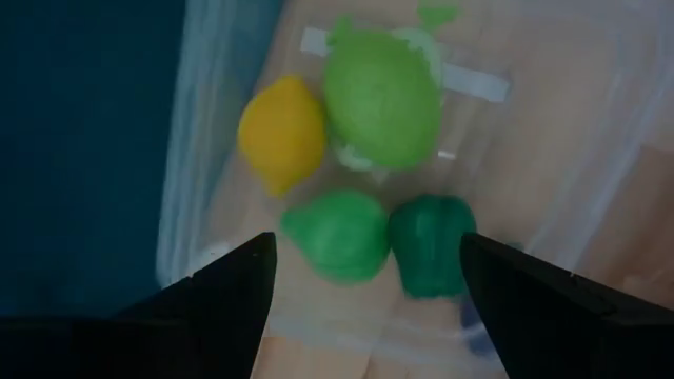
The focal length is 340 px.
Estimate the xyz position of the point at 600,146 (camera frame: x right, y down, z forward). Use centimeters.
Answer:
(15.0, -2.6, 19.4)

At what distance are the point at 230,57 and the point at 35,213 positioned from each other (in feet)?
0.50

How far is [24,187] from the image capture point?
0.655ft

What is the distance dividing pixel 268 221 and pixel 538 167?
165 mm

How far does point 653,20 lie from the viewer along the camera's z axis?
0.17 m

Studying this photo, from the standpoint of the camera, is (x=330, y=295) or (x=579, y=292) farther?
(x=330, y=295)

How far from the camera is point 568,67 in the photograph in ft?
0.59

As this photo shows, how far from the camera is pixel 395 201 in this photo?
0.20m

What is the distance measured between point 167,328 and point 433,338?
224 millimetres

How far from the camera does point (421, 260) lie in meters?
0.16

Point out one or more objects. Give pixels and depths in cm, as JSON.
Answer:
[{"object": "yellow toy", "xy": [281, 132], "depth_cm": 15.4}]

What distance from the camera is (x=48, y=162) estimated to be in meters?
0.20

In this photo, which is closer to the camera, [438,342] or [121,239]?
[121,239]

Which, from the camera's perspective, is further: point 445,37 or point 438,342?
point 438,342

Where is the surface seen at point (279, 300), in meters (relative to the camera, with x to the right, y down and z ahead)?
(-0.040, 0.073, 0.230)

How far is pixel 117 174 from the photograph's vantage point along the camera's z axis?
20.0cm

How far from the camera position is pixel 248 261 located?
0.08 meters

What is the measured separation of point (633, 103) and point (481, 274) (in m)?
0.17
